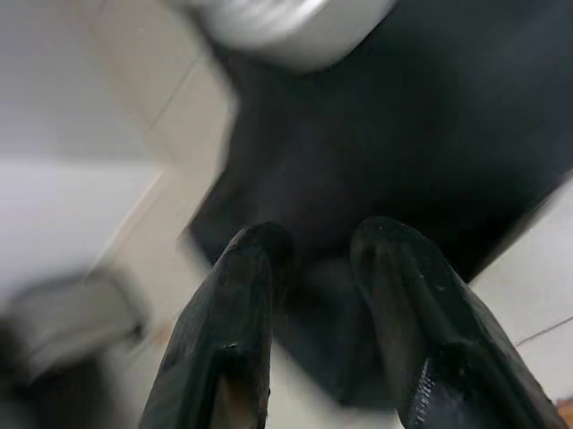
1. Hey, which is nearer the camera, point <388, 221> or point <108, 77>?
point <388, 221>
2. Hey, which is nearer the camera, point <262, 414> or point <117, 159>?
point <262, 414>
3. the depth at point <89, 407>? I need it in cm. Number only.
90.6
